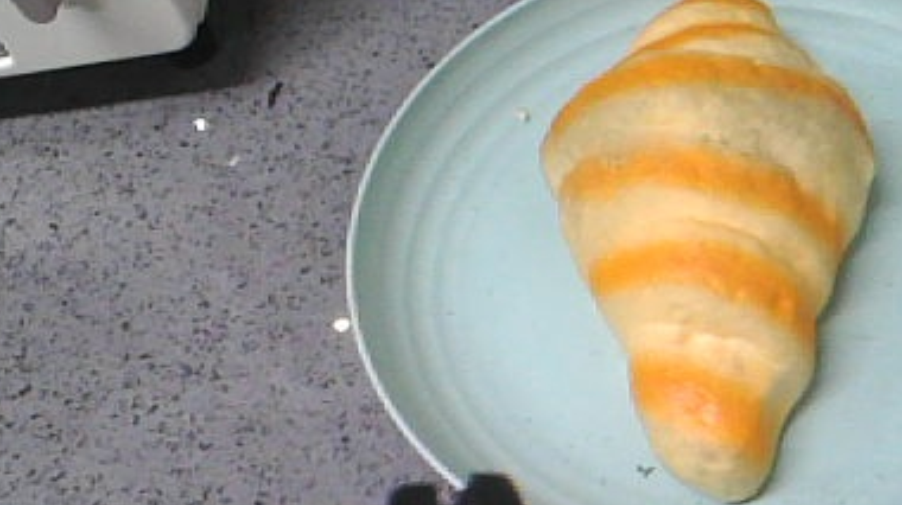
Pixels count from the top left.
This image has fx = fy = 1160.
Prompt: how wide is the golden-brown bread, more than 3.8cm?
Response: Yep.

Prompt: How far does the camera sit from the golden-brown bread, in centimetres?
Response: 28

